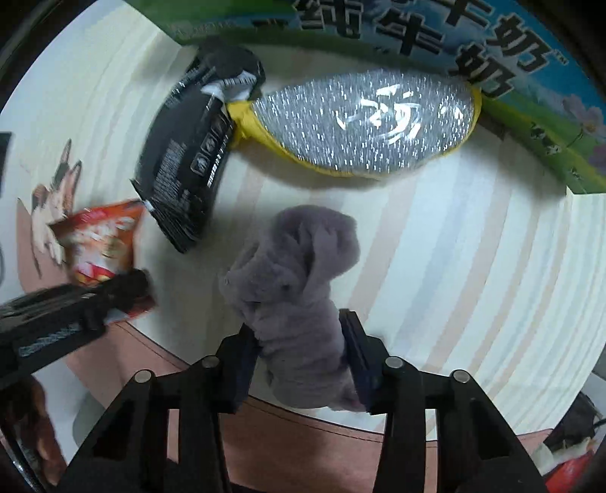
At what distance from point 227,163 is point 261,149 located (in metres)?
0.021

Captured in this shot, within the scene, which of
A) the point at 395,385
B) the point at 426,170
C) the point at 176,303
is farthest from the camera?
the point at 176,303

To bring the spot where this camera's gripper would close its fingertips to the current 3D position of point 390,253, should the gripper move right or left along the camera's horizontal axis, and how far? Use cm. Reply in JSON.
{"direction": "right", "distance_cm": 4.6}

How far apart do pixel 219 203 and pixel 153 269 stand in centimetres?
7.1

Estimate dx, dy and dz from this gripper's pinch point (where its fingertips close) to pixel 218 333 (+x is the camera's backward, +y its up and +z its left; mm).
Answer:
(-10, -13, 55)

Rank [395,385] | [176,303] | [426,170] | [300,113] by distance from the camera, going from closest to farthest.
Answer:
[395,385] → [300,113] → [426,170] → [176,303]

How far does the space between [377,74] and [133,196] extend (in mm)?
173

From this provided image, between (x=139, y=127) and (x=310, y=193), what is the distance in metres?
0.150

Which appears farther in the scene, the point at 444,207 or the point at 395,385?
the point at 444,207

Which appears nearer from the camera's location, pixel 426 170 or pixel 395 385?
pixel 395 385

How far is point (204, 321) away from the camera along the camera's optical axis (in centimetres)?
14.0

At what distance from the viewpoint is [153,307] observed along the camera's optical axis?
14.6cm

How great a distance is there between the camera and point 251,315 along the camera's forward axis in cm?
9.2

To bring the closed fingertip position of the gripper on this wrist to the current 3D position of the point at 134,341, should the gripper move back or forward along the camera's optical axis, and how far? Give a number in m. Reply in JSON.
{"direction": "forward", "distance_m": 0.029}

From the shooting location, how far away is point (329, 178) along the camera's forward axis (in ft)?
0.379

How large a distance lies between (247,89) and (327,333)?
12.9cm

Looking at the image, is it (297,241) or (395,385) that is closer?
(395,385)

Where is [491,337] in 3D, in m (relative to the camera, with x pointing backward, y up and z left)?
(-0.111, -0.054, -0.128)

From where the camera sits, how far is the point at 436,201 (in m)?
0.108

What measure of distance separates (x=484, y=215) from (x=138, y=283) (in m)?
0.222

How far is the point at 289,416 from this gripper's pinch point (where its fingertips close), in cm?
8.1

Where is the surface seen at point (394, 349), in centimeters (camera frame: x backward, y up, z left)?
(-12.3, -5.5, -5.5)

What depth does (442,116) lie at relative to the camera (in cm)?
7.5

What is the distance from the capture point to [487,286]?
10.9 centimetres

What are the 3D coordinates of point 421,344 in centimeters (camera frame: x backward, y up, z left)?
(-12.0, -5.2, -7.2)

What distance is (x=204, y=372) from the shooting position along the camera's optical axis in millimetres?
69

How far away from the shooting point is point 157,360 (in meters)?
0.156
